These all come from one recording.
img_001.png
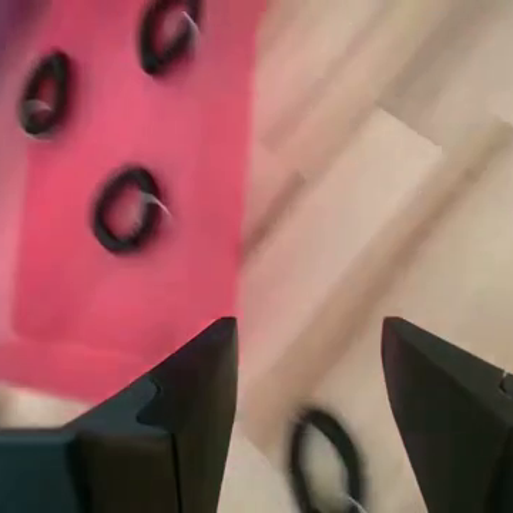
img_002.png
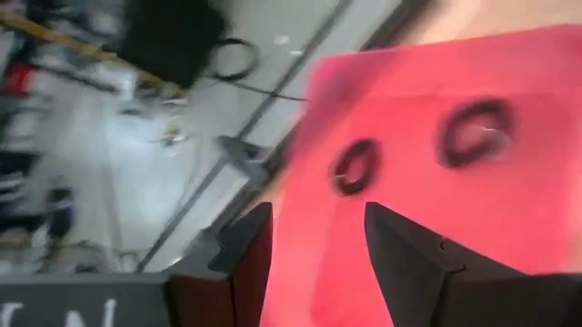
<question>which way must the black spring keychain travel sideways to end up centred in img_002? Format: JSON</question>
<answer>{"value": "left"}</answer>
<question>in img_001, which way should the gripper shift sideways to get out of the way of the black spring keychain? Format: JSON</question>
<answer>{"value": "right"}</answer>
